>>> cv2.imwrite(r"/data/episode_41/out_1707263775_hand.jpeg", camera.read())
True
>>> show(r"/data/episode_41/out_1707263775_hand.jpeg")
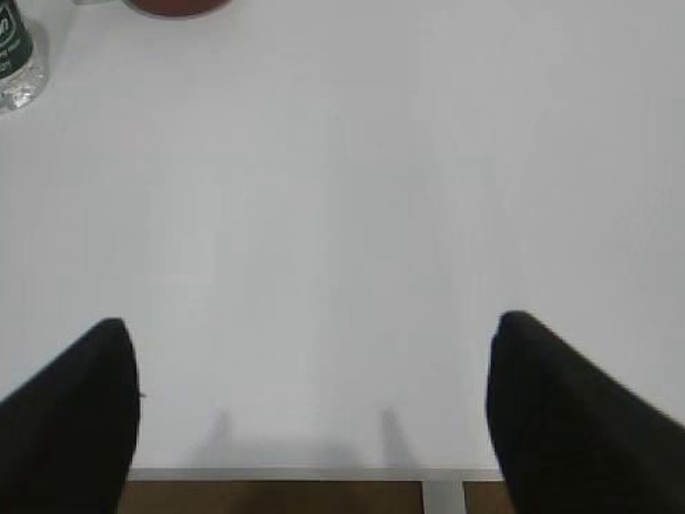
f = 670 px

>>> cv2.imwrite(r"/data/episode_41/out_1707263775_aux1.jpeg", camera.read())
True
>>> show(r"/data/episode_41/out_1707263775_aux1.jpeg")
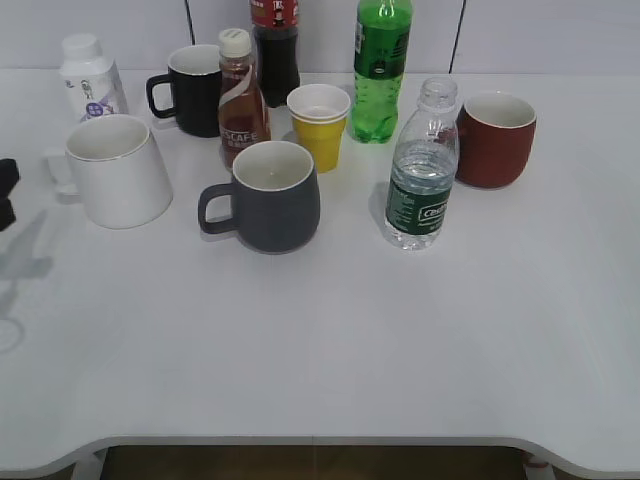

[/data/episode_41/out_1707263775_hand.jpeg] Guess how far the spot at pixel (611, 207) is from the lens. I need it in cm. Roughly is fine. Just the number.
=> 37
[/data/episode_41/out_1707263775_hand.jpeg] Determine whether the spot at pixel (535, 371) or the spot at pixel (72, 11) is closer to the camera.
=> spot at pixel (535, 371)
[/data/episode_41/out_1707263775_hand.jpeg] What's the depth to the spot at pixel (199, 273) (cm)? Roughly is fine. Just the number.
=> 34
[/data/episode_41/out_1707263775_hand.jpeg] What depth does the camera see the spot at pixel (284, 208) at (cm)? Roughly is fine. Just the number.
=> 37
